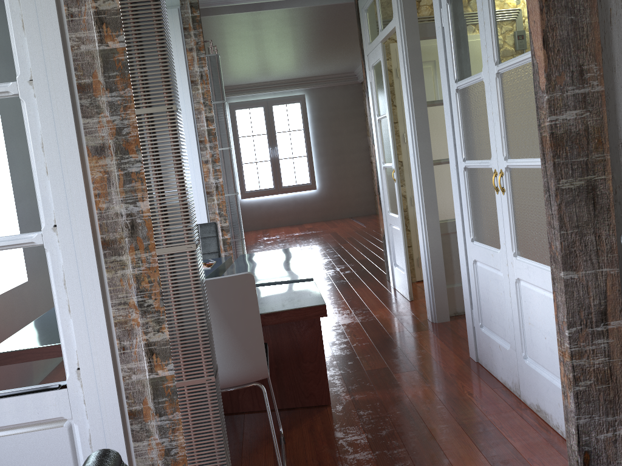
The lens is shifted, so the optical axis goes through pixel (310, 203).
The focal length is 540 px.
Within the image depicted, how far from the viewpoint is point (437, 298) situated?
12.9ft

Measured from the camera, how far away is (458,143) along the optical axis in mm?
2998

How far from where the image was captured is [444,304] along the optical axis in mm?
3933

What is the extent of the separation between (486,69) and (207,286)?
1632 mm

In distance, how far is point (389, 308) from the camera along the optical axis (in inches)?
175

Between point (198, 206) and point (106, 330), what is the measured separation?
3116mm

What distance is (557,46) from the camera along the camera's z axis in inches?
60.6

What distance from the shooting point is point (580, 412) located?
1.62m

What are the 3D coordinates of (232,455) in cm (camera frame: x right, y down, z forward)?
(-36, 116, 246)

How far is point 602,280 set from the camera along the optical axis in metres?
1.60

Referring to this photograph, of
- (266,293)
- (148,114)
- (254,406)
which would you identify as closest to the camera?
(148,114)

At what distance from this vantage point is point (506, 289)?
8.64 ft

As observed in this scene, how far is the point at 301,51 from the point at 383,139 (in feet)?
13.3

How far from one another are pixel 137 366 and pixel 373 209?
10.1m

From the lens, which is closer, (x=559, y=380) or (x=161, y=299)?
(x=161, y=299)

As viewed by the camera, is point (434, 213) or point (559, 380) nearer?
point (559, 380)

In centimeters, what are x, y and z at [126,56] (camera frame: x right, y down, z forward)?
(-52, -41, 151)

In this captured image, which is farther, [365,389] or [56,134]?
[365,389]

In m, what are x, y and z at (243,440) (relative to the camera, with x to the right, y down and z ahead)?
(-0.33, 1.14, 2.59)

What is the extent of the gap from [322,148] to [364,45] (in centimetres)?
637

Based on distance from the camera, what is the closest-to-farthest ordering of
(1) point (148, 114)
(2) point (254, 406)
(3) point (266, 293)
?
(1) point (148, 114) < (3) point (266, 293) < (2) point (254, 406)

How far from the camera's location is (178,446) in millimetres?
1602

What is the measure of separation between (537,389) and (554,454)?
33cm
